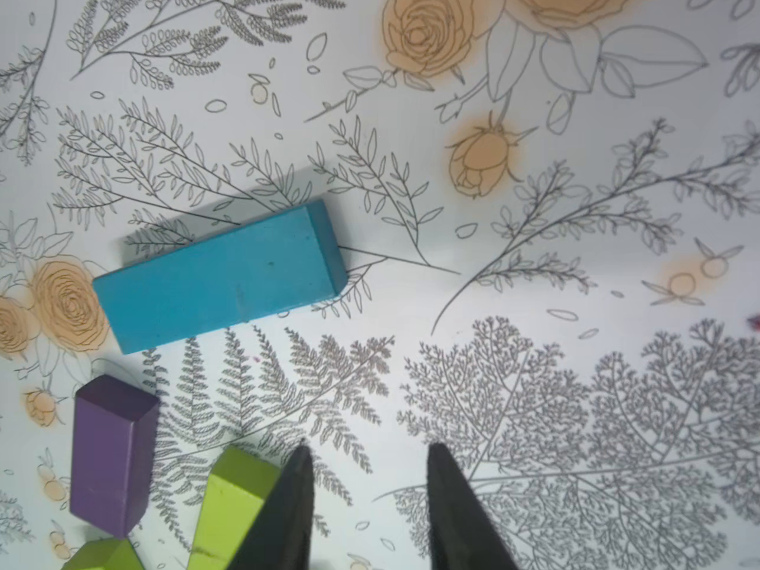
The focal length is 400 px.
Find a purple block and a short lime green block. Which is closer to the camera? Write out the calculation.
Purple block: pixel (117, 410), depth ≈ 15.8 cm
Short lime green block: pixel (105, 568), depth ≈ 18.2 cm
Depths: 15.8 < 18.2
Closer to the camera: purple block
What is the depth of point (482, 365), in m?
0.14
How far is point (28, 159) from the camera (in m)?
0.16
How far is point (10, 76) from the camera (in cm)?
15.0
